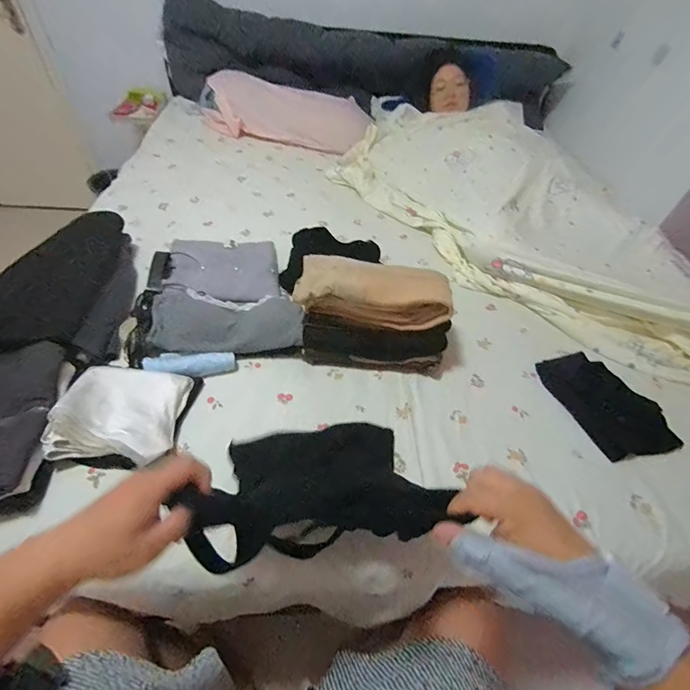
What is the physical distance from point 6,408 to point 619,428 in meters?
1.04

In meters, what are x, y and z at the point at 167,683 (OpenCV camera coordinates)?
(-0.232, 0.443, 0.491)

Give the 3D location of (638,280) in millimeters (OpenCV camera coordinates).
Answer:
(718, -159, 913)

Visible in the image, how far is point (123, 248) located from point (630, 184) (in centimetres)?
170.5

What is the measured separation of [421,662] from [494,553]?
33.7 centimetres

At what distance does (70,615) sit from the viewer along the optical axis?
0.56 metres

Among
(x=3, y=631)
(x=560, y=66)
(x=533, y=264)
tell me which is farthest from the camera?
(x=560, y=66)

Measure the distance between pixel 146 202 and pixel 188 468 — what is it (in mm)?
1053

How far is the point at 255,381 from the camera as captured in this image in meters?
0.73

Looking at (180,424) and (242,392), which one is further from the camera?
(242,392)

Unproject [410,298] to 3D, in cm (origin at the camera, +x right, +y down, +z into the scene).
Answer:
(12.5, -8.7, 70.8)

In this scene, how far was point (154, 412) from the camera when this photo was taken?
610mm

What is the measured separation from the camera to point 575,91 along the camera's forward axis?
1640 millimetres

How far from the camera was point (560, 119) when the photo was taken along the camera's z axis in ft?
5.65

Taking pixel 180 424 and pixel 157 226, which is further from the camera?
pixel 157 226

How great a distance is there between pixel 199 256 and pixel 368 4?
1.56 m

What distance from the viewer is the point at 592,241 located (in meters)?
1.02

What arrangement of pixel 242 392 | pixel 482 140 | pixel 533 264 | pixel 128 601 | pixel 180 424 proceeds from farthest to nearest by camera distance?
pixel 482 140 > pixel 533 264 > pixel 242 392 > pixel 180 424 > pixel 128 601

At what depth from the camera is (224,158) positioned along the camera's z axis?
1409 mm

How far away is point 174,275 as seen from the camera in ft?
2.85

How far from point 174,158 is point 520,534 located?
4.922 feet

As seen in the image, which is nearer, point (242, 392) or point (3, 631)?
point (3, 631)

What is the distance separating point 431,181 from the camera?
4.212 feet
